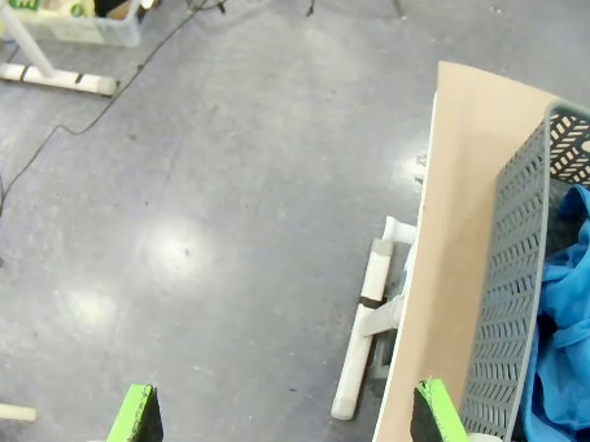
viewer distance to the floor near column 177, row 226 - 4.4 ft
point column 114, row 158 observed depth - 4.6 ft
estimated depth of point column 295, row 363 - 4.1 ft
